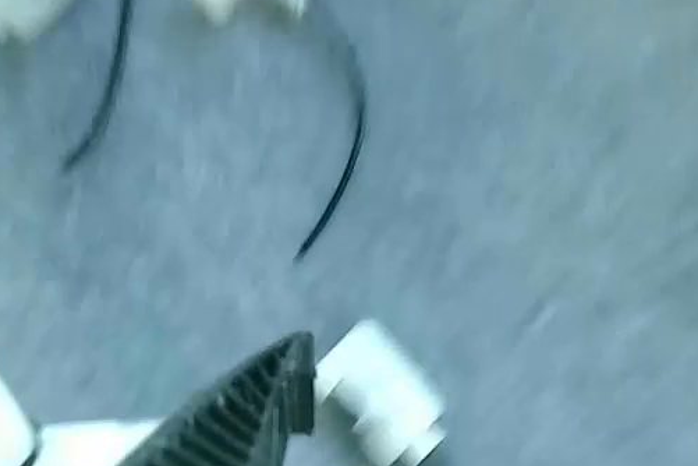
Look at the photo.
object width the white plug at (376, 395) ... 37 mm.
